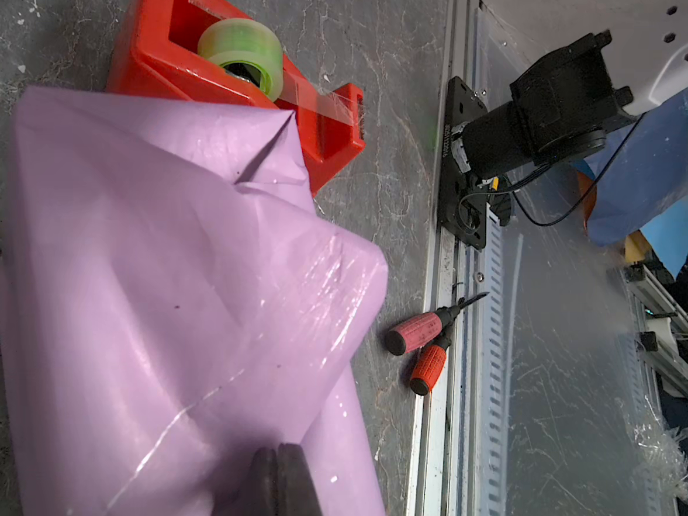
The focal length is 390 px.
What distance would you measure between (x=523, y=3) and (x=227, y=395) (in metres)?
0.77

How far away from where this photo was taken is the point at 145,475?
0.250 ft

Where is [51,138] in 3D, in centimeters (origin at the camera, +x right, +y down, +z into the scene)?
(-6.3, -2.4, 7.4)

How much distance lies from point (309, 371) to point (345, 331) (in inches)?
0.52

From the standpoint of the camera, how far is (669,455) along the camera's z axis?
24.83 inches

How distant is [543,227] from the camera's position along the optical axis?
0.59 metres

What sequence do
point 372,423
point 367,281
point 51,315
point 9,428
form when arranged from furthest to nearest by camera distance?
point 372,423, point 9,428, point 367,281, point 51,315

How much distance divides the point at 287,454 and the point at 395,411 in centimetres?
24.3

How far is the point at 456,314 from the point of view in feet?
1.28

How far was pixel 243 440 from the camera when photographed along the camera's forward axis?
9.0 cm

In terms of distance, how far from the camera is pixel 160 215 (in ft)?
0.26

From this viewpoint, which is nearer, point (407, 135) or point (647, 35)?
point (647, 35)

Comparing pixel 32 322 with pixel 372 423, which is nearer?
pixel 32 322

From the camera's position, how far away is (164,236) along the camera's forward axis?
0.08m

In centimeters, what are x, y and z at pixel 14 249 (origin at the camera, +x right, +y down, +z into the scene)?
(-7.0, -0.2, 7.3)

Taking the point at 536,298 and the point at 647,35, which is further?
the point at 536,298

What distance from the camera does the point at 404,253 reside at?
0.37 metres

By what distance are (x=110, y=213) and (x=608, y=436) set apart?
0.66m

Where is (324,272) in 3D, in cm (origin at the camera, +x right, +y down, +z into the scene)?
(-0.5, 0.3, 9.8)

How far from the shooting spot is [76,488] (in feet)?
0.23

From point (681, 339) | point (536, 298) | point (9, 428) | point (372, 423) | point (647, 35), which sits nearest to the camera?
point (9, 428)

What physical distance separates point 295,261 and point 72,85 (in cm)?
19.6
